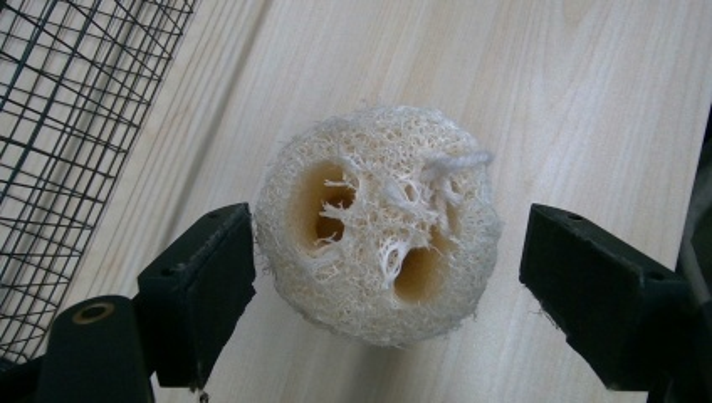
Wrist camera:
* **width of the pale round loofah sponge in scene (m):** 0.06
